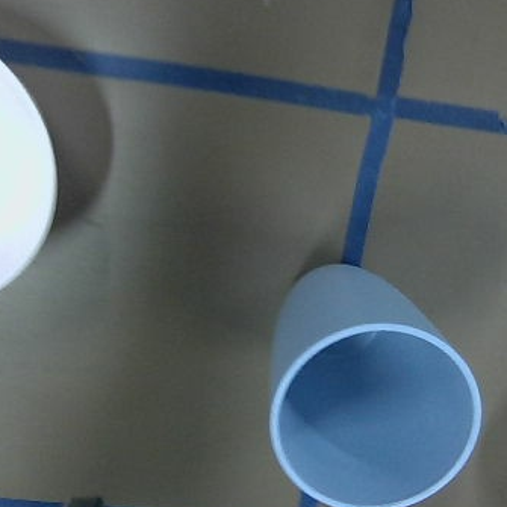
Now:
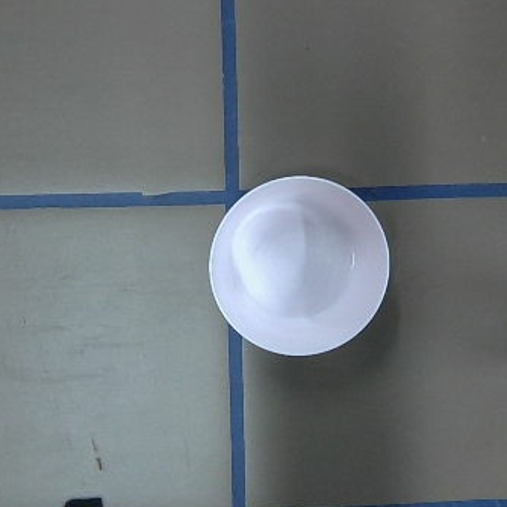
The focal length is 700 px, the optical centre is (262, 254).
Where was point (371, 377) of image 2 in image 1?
[63, 340]
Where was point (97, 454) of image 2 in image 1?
out of view
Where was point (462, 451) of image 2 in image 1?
[185, 450]
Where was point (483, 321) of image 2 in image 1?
[235, 285]
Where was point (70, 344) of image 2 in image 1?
out of view
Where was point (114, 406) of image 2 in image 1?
out of view
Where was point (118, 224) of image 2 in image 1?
out of view
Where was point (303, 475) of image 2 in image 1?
out of view
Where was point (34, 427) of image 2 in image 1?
out of view
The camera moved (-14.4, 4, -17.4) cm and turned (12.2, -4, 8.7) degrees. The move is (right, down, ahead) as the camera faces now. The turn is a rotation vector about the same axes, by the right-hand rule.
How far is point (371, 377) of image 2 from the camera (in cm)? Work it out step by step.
Same point in image 1: (63, 340)
Lens distortion: small
Corrected for the turn = (63, 340) rotated by (-12.2, 4, -8.7) degrees = (133, 522)
Parallax in x = 133 - 371 = -238 px
Pixels from centre = 133 - 262 = -129 px
Depth = (focal length * move right - pixels from centre * move ahead) / parallax = (700 * (-14.4) - (-129) * (-17.4)) / (-238) = (-10080 - 2244.6) / (-238) = -12324.6 / (-238) = 51.8 cm
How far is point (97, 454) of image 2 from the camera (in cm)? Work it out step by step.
Same point in image 1: out of view, so can't triangulate
Depth by eye ≈ 51.9 cm
